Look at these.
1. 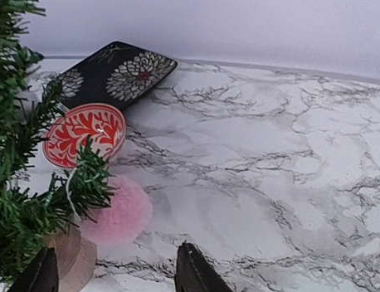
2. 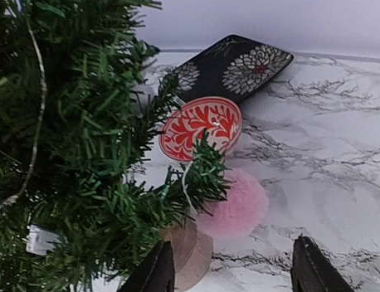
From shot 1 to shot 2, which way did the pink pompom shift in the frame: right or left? right
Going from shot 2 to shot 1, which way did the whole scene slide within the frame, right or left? left
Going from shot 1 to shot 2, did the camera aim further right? no
